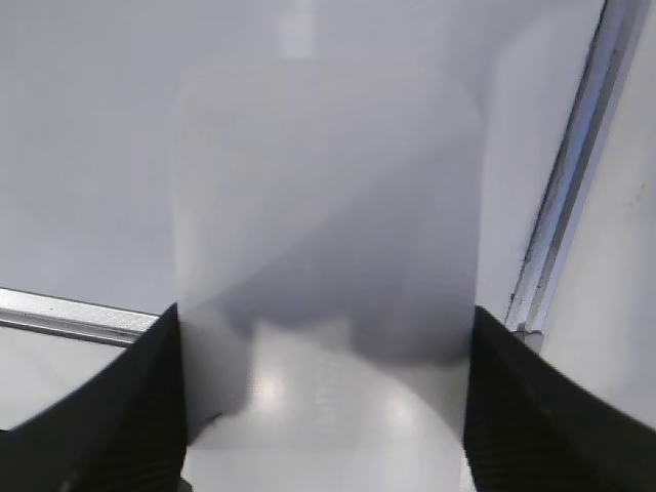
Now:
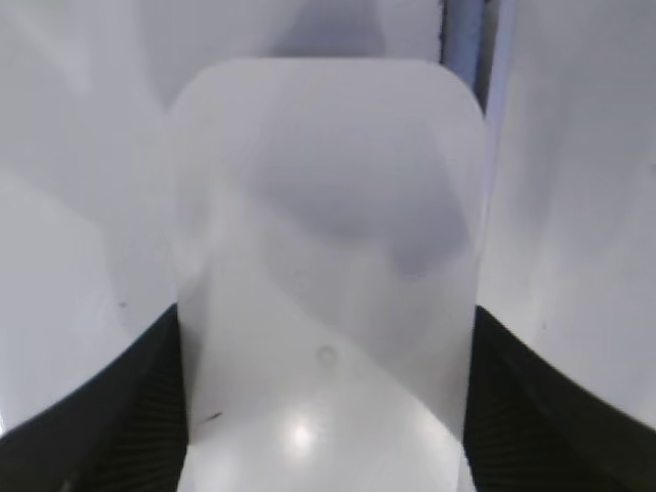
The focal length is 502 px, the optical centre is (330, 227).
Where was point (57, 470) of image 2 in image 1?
on the gripper
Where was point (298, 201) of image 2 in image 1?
out of view
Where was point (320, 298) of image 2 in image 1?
out of view
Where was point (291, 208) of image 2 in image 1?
out of view
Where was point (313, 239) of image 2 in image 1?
out of view
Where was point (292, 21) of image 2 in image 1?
out of view
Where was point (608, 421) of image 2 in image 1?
on the gripper
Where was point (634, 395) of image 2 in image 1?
out of view
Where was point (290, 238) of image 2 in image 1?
out of view
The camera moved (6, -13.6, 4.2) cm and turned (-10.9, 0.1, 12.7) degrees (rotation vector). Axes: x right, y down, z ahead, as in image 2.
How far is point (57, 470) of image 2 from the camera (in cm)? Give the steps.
Match in image 1: it moves with the camera, so can't triangulate
Depth ≈ 6.3 cm
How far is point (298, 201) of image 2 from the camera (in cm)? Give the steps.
Match in image 1: out of view, so can't triangulate
Depth ≈ 9.8 cm
